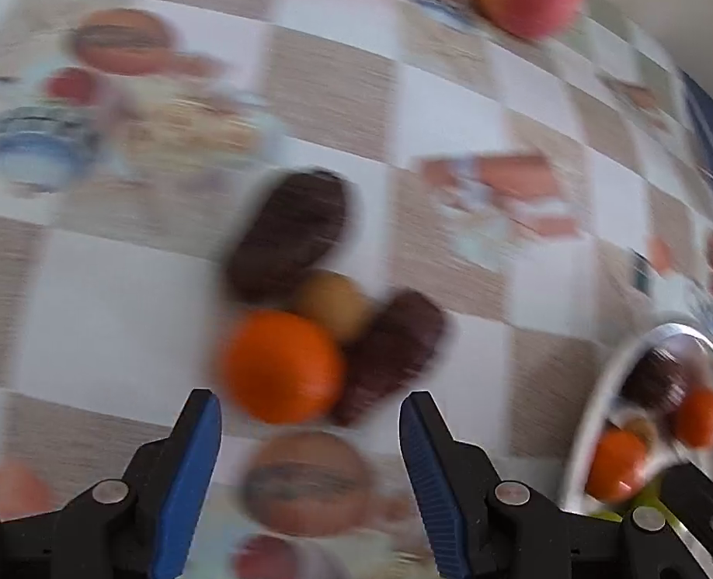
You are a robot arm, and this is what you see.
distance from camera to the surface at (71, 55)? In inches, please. The surface at (71, 55) sits about 6.4 in away.
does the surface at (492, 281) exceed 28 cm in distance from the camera no
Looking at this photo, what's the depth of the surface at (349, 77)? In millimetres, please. Its depth is about 212 mm.
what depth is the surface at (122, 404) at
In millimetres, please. 142 mm, roughly.
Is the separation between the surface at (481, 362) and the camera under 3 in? no
